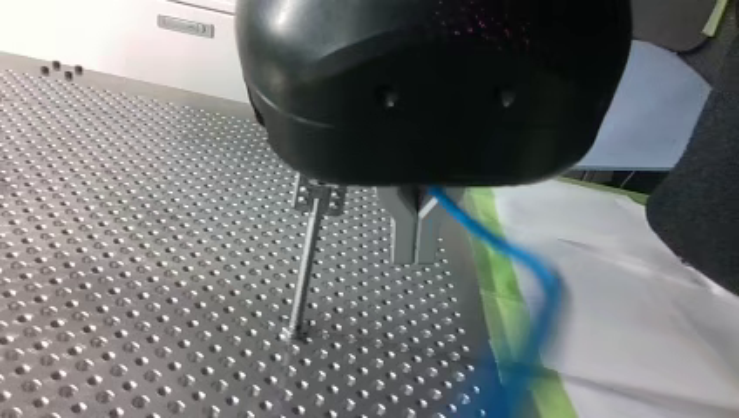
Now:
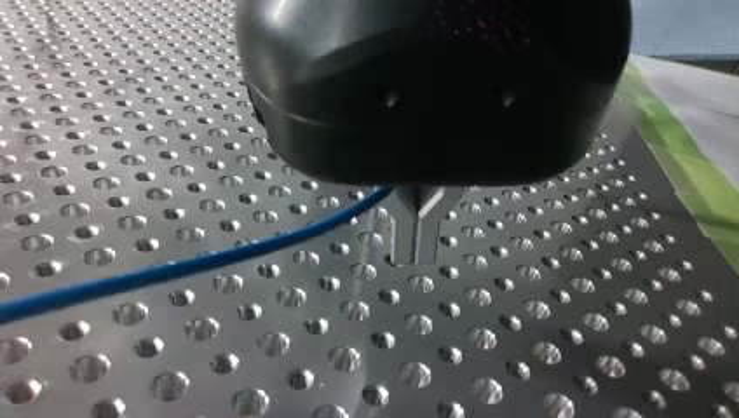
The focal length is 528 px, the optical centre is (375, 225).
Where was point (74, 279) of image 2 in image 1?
out of view
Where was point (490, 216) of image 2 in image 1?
[358, 386]
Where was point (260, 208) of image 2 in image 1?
[206, 402]
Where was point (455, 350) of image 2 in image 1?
out of view
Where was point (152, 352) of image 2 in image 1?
out of view
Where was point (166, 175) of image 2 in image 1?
[142, 380]
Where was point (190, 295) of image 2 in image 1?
out of view
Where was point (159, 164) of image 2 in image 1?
[136, 370]
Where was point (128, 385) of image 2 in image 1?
out of view
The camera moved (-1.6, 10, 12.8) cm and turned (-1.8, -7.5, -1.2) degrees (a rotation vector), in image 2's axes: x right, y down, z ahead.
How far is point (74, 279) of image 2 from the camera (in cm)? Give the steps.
Match in image 1: out of view, so can't triangulate
Depth ≈ 15.3 cm
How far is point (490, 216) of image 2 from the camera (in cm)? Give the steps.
Match in image 1: (358, 386)
Lens distortion: small
Corrected for the turn = (358, 386) rotated by (1.8, 7.5, 1.2) degrees = (424, 369)
Shift in y = 369 - 216 = 153 px
Pixels from centre = 369 - 225 = 144 px
Depth = (focal length * move down - pixels from centre * move ahead) / shift = (528 * 10 - 144 * 12.8) / 153 = (5280 - 1843.2) / 153 = 3436.8 / 153 = 22.5 cm
